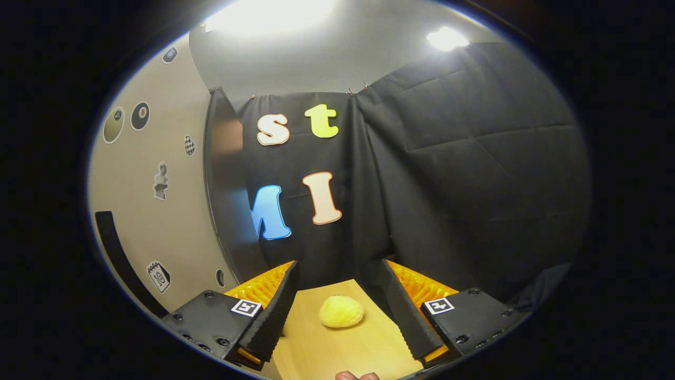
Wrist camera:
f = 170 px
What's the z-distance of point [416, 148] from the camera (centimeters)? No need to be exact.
69 centimeters
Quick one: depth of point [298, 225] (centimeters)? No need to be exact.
83 centimeters
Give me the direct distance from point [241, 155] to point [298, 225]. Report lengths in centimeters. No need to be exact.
48 centimeters
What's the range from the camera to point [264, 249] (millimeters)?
748 millimeters
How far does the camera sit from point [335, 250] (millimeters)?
891 millimeters
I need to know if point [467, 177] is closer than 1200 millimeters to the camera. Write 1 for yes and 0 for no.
1
